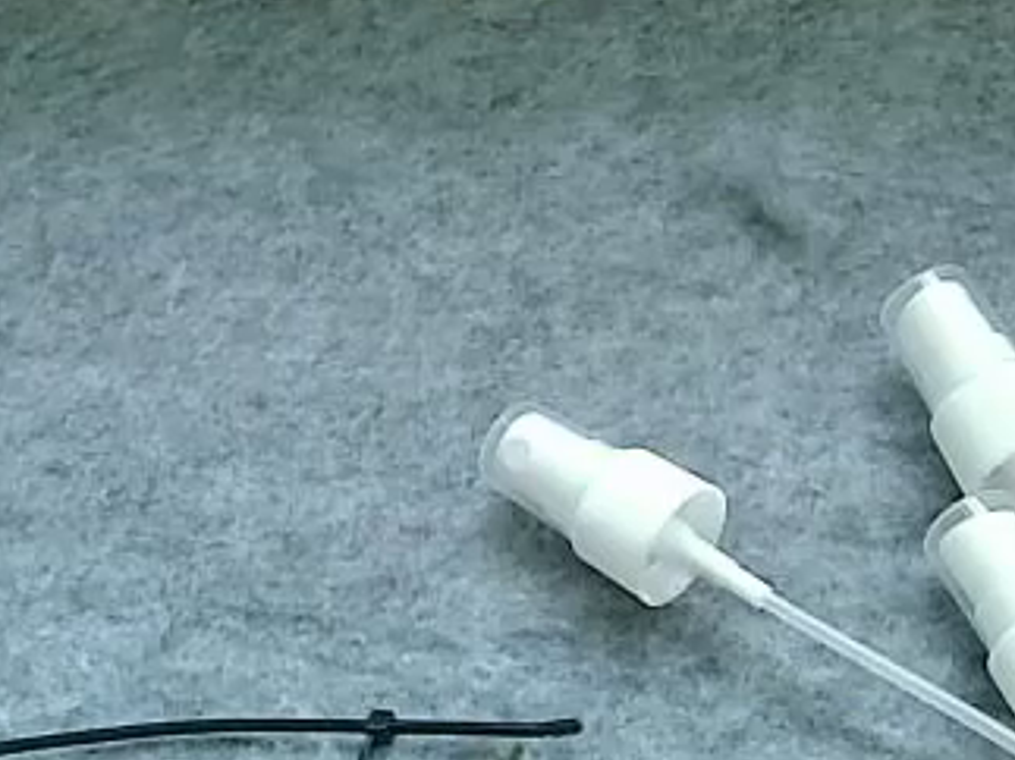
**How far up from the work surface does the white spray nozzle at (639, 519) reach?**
0.02 m

